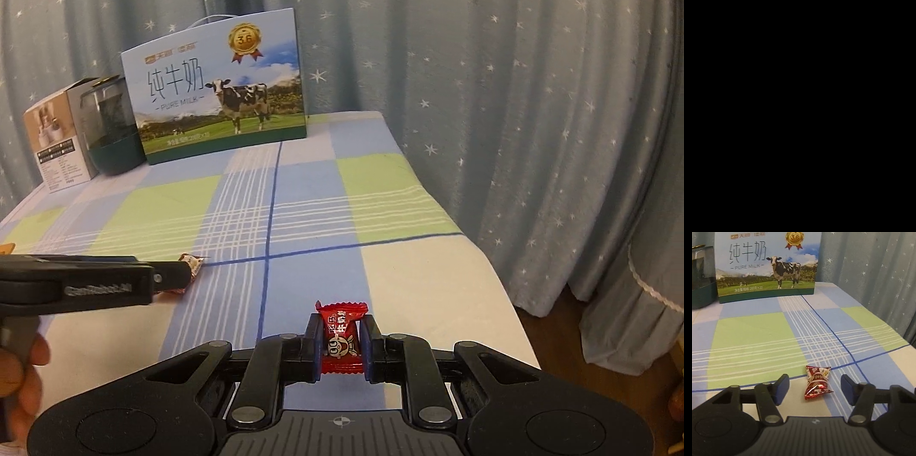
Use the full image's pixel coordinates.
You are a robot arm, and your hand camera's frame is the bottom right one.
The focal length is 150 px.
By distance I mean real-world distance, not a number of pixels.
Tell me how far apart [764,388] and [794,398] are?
83 mm

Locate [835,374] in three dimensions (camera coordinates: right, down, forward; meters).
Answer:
(0.043, 0.043, 0.198)

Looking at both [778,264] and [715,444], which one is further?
[778,264]

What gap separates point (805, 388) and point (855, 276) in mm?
637

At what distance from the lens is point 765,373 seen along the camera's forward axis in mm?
190

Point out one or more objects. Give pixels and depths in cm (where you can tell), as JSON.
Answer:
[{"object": "dark green jar", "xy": [696, 277]}, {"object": "checked tablecloth", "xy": [750, 342], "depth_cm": 23.3}]

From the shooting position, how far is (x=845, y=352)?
0.769 feet

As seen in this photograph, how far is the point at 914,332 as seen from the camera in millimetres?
1005

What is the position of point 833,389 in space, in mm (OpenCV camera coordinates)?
(38, 59, 180)

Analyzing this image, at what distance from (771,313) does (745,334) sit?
0.085 meters

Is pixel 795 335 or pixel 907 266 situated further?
pixel 907 266

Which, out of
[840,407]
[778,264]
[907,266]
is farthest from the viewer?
[907,266]

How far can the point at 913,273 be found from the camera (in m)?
0.659

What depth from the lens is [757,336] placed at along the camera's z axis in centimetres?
24.7

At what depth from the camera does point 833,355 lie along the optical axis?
0.745 ft

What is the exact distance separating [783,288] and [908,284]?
83.4cm

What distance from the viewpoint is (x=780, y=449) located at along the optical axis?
0.142 ft

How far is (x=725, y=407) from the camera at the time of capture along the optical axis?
0.064m
